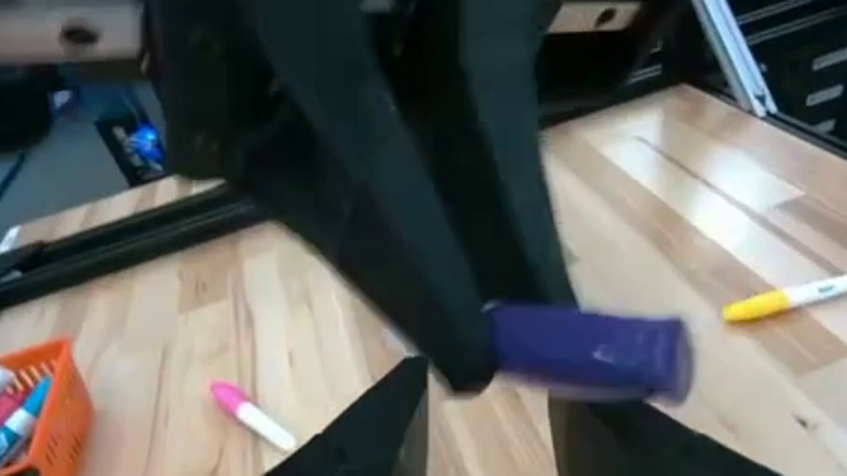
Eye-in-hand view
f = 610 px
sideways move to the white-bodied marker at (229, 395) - Left by 146mm.
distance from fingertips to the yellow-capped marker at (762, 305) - 305mm.
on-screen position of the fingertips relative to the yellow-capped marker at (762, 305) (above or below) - Below.
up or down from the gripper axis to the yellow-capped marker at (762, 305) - Down.
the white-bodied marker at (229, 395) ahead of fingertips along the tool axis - 244mm.
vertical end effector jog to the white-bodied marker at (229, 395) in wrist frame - Down by 146mm.
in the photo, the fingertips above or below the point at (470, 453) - Above.
